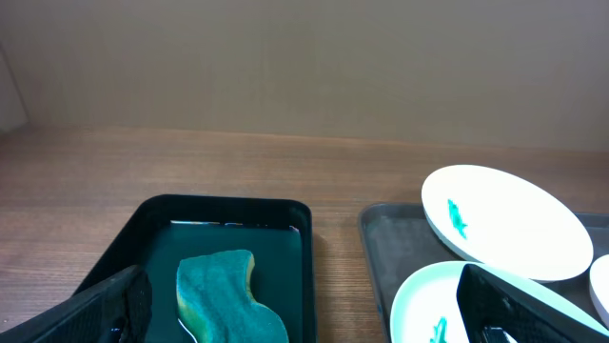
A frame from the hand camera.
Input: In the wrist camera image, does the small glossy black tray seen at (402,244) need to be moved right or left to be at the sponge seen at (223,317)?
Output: left
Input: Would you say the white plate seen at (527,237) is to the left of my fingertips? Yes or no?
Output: no
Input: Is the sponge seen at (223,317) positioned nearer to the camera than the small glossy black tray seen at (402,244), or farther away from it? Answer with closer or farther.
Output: closer
